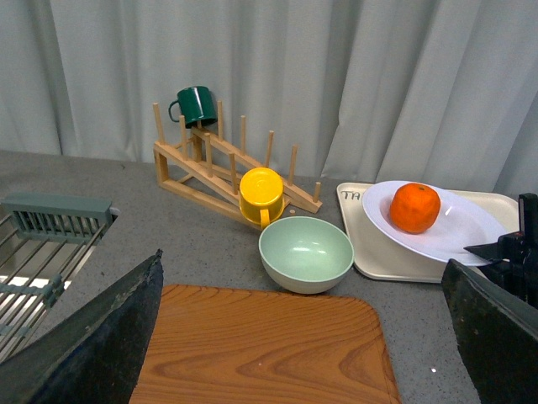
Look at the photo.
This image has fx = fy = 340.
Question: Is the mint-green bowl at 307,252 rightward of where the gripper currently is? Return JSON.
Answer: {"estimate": true}

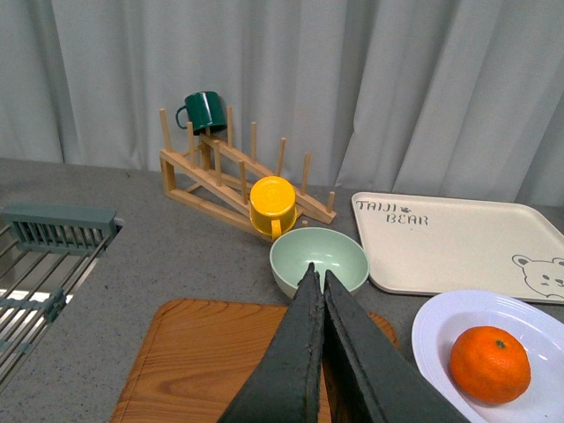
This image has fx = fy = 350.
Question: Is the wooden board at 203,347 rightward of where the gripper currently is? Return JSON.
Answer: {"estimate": false}

